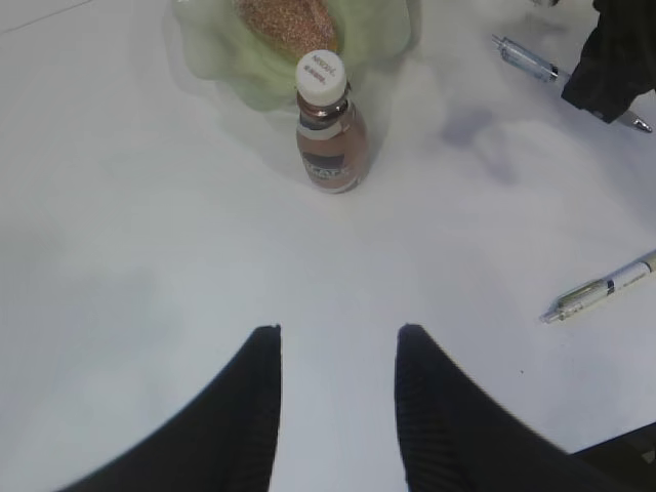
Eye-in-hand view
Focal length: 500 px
How far into the scene is point (6,425), counting from the camera?
1: 9.1 inches
2: 4.7 inches
3: 17.5 inches
4: 33.6 inches
3
Please tell me the depth of point (315,339) as seen from the camera.
1: 26.2 inches
2: 17.1 inches
3: 40.0 inches
4: 11.2 inches
2
The beige pen near (604,287) to the coffee near (330,132), how far?
1: 6.2 inches
2: 16.8 inches
3: 10.2 inches
4: 3.7 inches
3
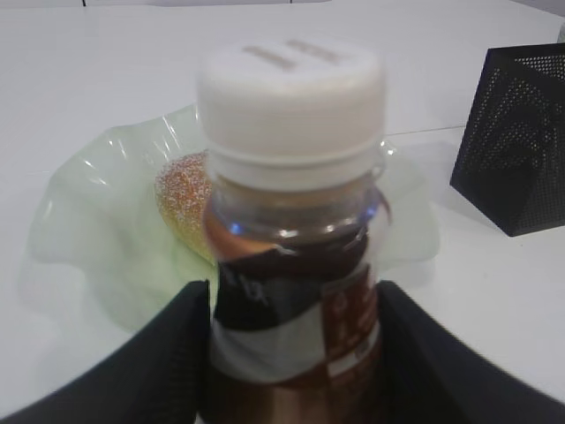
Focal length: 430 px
How far into the scene is the bread near (181,190), counting from the camera?
1: 5.3 inches
2: 9.4 inches
2
Please tell me the depth of the green plate near (79,203) as seen from the camera.
1: 5.4 inches
2: 33.3 inches
3: 18.1 inches
4: 9.8 inches
4
The bread near (181,190) to the green plate near (79,203), how far?
1: 2.4 inches
2: 5.5 inches
3: 3.7 inches
4: 8.3 inches
1
